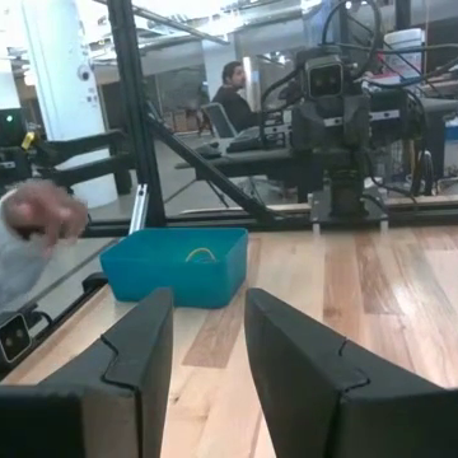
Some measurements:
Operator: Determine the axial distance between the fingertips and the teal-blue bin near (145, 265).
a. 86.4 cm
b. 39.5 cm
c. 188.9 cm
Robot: b. 39.5 cm
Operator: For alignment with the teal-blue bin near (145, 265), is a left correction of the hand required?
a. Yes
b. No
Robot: a. Yes
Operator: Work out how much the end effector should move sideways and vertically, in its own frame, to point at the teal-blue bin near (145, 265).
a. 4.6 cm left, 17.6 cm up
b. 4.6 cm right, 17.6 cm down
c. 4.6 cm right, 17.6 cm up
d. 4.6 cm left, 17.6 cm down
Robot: d. 4.6 cm left, 17.6 cm down
